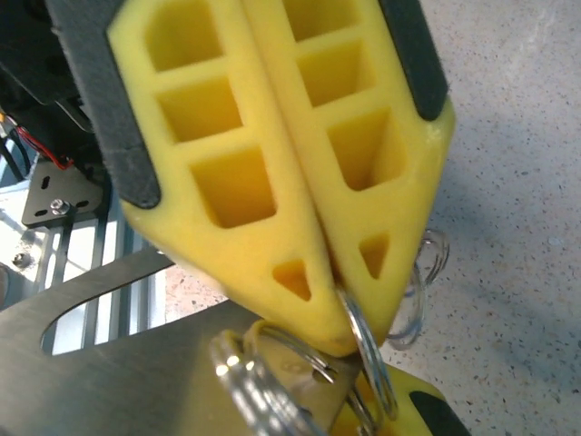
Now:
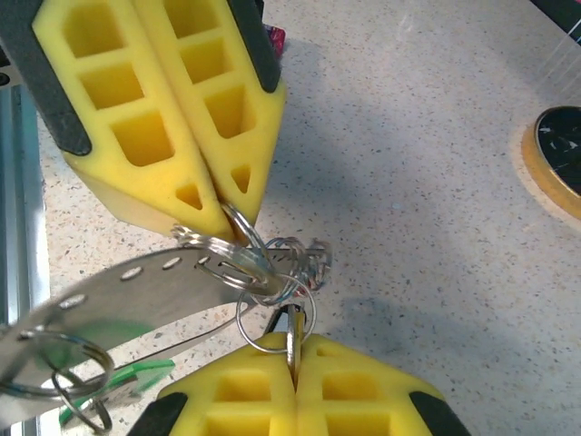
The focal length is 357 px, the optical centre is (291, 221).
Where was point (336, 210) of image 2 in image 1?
[472, 245]
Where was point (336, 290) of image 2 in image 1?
[477, 345]
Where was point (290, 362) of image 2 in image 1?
on the gripper
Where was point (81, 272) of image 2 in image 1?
[193, 302]
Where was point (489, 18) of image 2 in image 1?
out of view
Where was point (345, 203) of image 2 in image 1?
[484, 236]
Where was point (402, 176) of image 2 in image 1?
[560, 204]
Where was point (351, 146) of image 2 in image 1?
[488, 168]
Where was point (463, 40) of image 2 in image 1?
out of view
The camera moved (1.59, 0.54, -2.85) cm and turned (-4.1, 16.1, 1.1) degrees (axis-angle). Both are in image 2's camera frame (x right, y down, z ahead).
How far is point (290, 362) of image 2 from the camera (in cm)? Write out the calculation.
Match in image 1: it moves with the camera, so can't triangulate
Depth: about 7.4 cm
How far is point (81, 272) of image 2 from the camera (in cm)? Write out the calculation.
Match in image 1: (193, 302)
Lens distortion: small
Without the rotation = (193, 302) rotated by (4.1, -16.1, -1.1) degrees = (77, 287)
Parallax in y = 287 - 272 = 15 px
Pixels from centre = 287 - 221 = 66 px
Depth = (focal length * move down - pixels from centre * move ahead) / parallax = (357 * 0.54 - 66 * (-2.85)) / 15 = (192.78 - (-188.1)) / 15 = 380.88 / 15 = 25.4 cm
